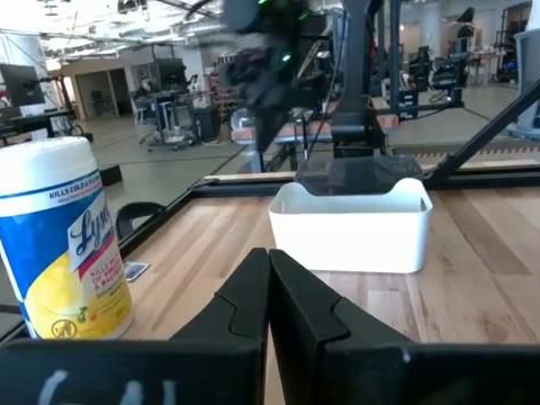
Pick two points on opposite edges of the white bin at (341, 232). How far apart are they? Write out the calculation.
Physical size ~ 17.5 cm
Opposite edges: (272, 226), (428, 226)
Size in pixels = 428 - 272 = 156 px
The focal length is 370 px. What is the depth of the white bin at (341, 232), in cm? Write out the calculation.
Distance from the camera = focal length * physical size / size in pixels = 370 * 17.5 / 156 = 41.5 cm
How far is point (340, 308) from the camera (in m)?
0.070
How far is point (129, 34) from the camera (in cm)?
454.3
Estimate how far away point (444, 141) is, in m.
3.008
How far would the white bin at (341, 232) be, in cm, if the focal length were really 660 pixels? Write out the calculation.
Distance from the camera = focal length * physical size / size in pixels = 660 * 17.5 / 156 = 74.0 cm
